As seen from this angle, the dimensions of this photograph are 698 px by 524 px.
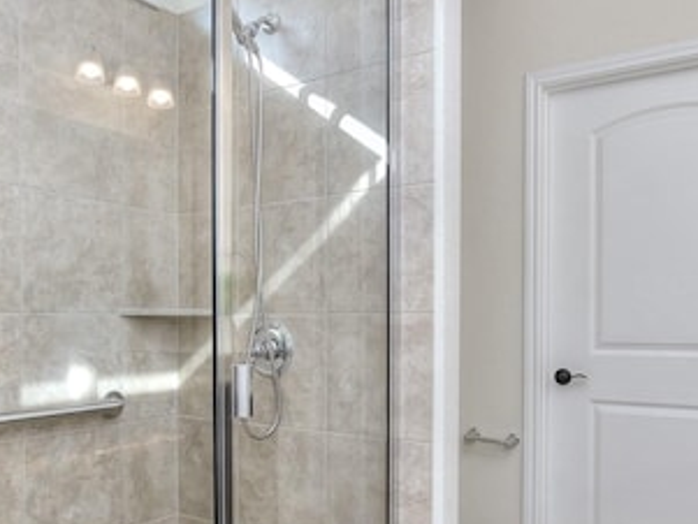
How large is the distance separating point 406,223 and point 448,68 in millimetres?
427

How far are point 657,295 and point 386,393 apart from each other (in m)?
1.25

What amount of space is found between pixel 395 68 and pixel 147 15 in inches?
25.9

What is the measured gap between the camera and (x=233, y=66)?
1489 millimetres

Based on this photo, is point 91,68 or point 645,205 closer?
point 91,68

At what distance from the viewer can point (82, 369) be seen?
1703mm

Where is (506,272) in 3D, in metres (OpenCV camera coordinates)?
(0.64, 0.05, 2.81)

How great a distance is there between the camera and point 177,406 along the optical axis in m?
1.58

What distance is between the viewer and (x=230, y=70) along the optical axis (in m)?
1.47

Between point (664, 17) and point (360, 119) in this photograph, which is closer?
point (360, 119)

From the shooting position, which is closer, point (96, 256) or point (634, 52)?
point (96, 256)

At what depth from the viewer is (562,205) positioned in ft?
9.03

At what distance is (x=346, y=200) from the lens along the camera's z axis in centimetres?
183

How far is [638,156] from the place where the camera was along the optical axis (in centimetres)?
263

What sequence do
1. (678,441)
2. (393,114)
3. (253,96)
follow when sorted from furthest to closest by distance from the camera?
(678,441) → (393,114) → (253,96)

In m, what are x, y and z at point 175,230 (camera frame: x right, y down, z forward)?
(-0.41, -0.07, 1.62)

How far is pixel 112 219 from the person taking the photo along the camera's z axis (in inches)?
68.0

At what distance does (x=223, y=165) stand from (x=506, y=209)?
1.67 m

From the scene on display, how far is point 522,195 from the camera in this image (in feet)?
9.15

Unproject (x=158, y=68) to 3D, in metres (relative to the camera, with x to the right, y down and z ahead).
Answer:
(-0.45, -0.45, 1.68)

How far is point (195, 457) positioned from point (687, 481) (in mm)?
1886

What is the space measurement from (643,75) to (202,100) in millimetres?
1824

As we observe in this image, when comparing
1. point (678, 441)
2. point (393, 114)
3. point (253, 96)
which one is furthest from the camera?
point (678, 441)
